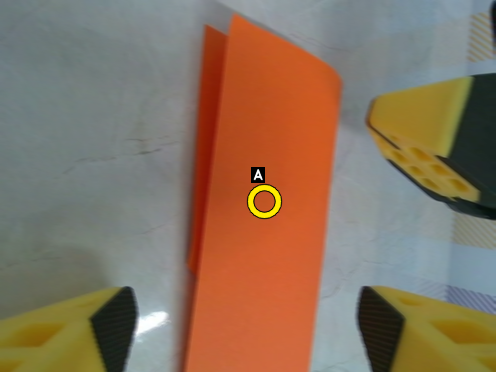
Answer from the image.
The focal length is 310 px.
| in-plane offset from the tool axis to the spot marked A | 0.9 cm to the right and 0.3 cm up. |
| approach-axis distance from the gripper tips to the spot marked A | 5.7 cm. |
